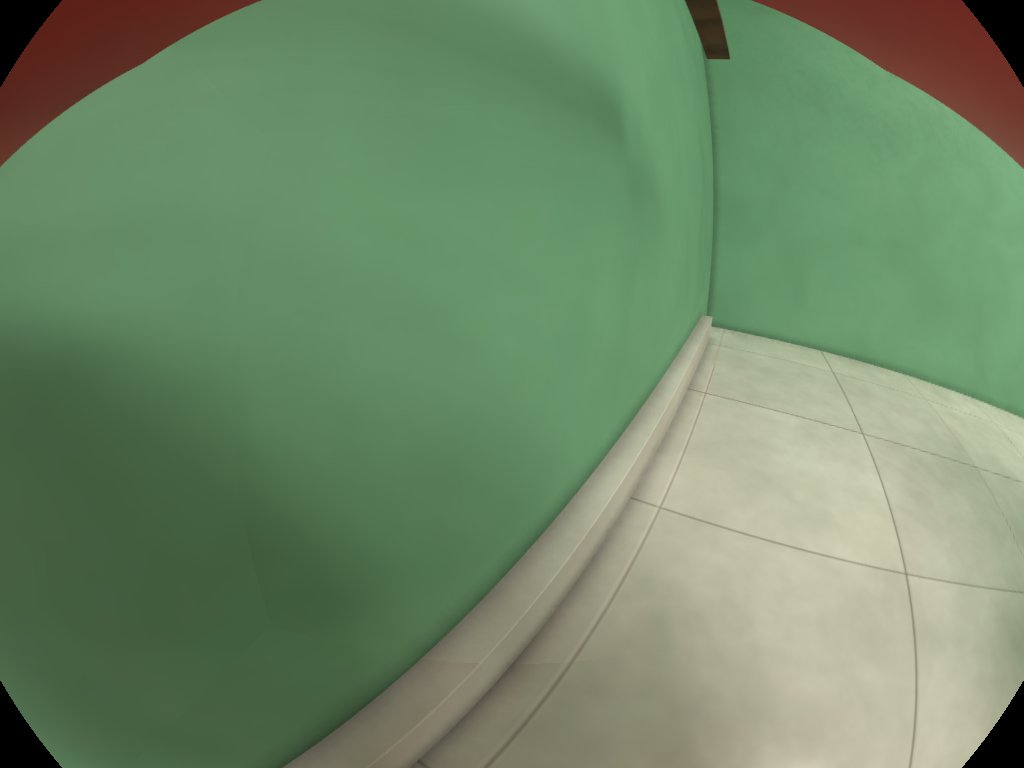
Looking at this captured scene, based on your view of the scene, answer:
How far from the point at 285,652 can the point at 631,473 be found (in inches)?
19.40

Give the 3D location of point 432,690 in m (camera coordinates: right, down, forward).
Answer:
(-0.068, 0.263, 0.221)

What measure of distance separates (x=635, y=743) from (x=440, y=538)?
0.995 ft

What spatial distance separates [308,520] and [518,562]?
26.8 centimetres

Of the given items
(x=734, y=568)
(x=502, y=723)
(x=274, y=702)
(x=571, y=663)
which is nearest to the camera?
(x=274, y=702)

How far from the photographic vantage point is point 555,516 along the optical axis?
0.416 m

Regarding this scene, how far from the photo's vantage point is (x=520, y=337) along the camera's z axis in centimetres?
26.8

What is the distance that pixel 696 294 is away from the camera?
1.075 m

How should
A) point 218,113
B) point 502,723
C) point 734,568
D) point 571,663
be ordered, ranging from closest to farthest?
point 218,113, point 502,723, point 571,663, point 734,568

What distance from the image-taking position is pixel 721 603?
1.145 ft

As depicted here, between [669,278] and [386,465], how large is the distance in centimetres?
67.3

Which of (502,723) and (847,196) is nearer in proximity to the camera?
(502,723)

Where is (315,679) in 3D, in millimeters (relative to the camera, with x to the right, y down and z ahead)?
(-133, 200, 156)

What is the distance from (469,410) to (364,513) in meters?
0.097

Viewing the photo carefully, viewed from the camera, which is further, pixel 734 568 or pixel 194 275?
pixel 734 568

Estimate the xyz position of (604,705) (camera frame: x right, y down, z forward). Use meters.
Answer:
(0.097, 0.338, 0.258)

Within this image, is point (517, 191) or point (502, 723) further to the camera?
point (502, 723)

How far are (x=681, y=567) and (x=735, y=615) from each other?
0.361ft

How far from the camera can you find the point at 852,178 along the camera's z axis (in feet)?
2.708

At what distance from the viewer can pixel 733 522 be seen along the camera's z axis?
47.5cm

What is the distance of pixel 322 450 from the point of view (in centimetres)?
15.2

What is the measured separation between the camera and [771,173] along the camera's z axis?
1064 mm

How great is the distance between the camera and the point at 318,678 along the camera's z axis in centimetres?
15.8
